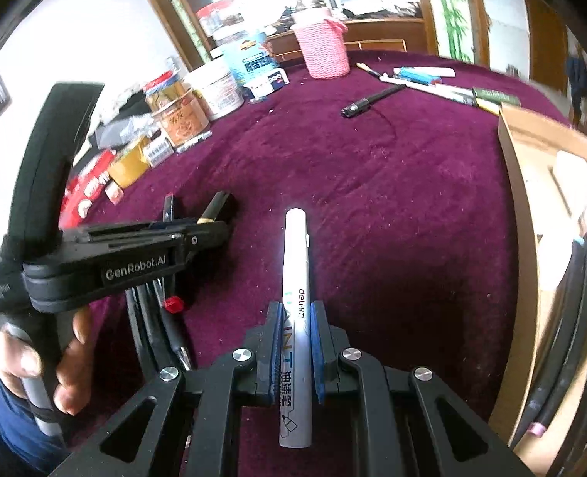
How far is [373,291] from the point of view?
0.126m

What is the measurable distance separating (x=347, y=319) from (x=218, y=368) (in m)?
0.076

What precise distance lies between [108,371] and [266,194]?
22.3 cm

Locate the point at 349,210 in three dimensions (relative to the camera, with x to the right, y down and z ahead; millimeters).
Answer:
(40, -20, 166)

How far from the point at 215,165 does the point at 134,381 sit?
0.245 meters

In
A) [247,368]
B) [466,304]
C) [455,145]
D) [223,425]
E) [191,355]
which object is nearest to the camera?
[223,425]

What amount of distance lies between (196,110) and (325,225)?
0.324 metres

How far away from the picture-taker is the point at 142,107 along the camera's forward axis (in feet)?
3.358

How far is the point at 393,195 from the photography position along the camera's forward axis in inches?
6.38

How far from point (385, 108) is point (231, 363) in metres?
0.298

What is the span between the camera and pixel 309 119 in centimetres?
27.1

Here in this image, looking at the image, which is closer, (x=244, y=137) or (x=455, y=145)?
(x=455, y=145)

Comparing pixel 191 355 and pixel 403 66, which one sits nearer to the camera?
pixel 191 355

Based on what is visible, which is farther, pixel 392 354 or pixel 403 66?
pixel 403 66

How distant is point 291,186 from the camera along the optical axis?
0.200m

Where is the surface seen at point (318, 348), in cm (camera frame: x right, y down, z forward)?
(1.0, 4.2, 8.5)

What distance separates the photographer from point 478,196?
138mm

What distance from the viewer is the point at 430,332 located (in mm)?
101

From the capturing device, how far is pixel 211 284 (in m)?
0.163

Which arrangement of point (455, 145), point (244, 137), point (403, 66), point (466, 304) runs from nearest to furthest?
point (466, 304)
point (455, 145)
point (244, 137)
point (403, 66)

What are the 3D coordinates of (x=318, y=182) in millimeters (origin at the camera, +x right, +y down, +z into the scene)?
(21, -46, 193)

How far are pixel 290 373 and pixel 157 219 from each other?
0.232 metres

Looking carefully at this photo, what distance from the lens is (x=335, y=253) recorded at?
0.148 metres
